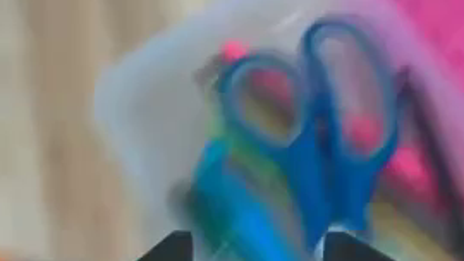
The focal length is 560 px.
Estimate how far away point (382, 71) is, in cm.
24.0
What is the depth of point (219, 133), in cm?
25.8
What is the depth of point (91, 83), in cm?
28.3
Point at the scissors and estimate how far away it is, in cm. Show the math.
Pixel: (332, 148)
Edges: (272, 160), (395, 100)
Apparent span = sqrt((395 - 272)^2 + (160 - 100)^2) = 137 px
Physical span: about 5.8 cm
Distance = focal length * physical span / apparent span = 560 * 5.8 / 137 = 23.7 cm
